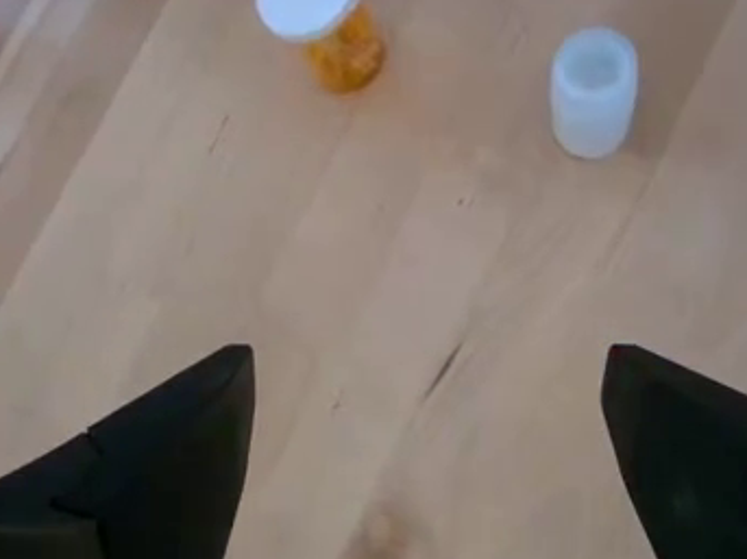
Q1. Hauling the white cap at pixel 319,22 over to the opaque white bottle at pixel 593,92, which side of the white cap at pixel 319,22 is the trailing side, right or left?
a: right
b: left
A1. b

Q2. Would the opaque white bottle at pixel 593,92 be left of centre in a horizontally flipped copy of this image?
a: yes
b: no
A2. a

